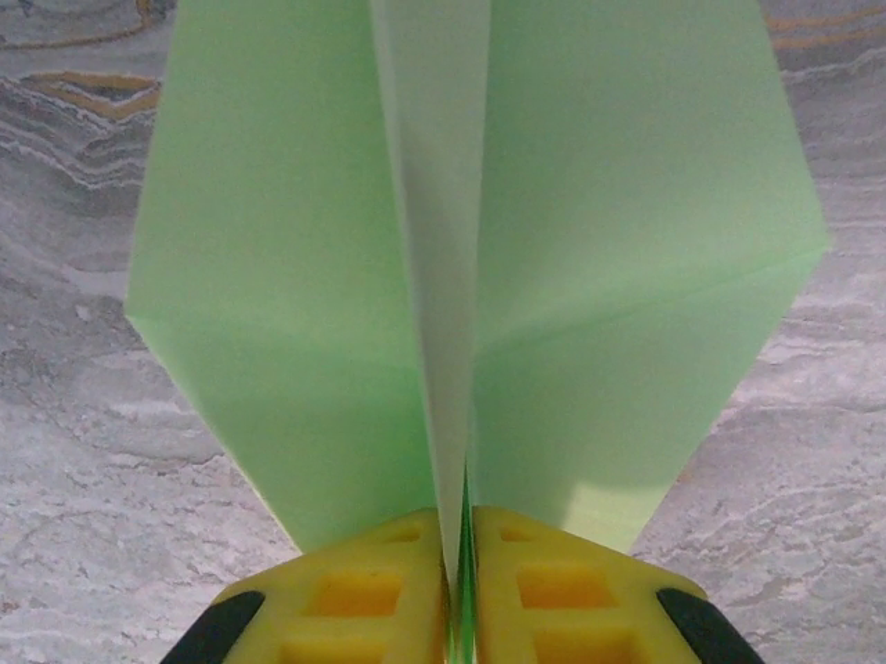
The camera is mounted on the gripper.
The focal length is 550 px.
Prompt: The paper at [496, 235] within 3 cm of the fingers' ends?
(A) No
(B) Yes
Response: (A) No

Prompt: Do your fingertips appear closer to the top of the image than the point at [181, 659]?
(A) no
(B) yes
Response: (B) yes

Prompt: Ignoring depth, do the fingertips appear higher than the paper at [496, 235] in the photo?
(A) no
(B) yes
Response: (A) no

